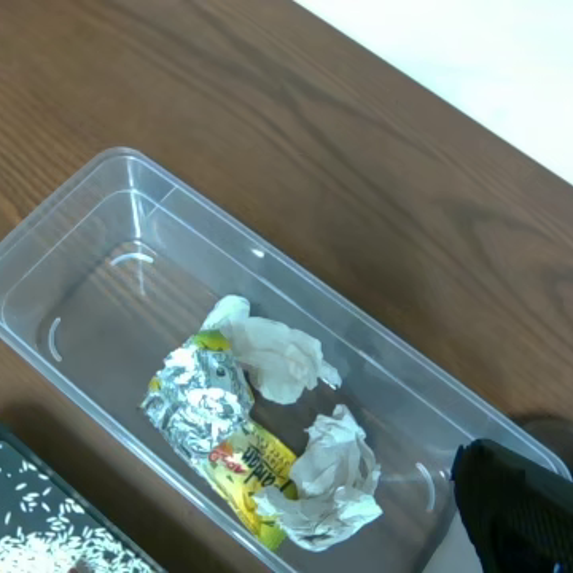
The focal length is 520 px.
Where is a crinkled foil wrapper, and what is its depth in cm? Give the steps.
Location: (198, 403)
Edge pixels: (167, 355), (231, 432)
Apparent span = √((231 − 167)² + (432 − 355)²) = 100 px
Real span ≈ 6.2 cm
Distance = focal length × real span ÷ apparent span = 520 × 6.2 ÷ 100 = 32.2 cm
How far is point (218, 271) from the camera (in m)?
0.350
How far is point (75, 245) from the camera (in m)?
0.337
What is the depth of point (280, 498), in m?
0.308
